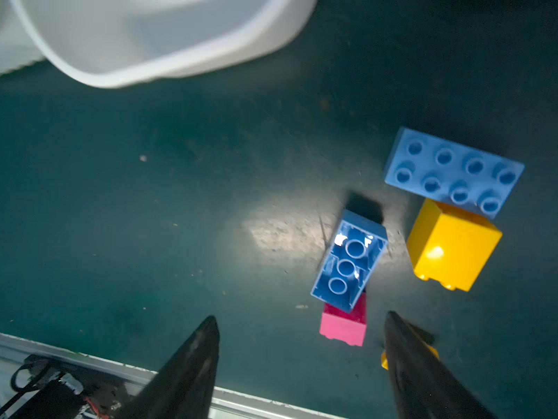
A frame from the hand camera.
The spot at (307,57) is how far from the camera? I need it in centimetres.

Somewhere near 14.5 cm.

What's the camera's distance to the spot at (425,93)? I need it in centimetres.

Somewhere near 13.0 cm.

What depth would a depth sensor at the camera report for the spot at (171,246)? I need it in centimetres.

I'd say 24.0 cm.

Figure out whether the spot at (73,375) or the spot at (536,282) is nearer the camera.

Should be the spot at (536,282).

Work out how far the spot at (332,52) is from the camera's viewpoint. I need it in centimetres.

13.9 cm.

Say whether the spot at (413,261) is located less than 10 cm from the camera that shot this.

No

What is the direct line distance between the spot at (73,375) and the spot at (307,57)? I need it in centimetres.

Approximately 50.5 cm.

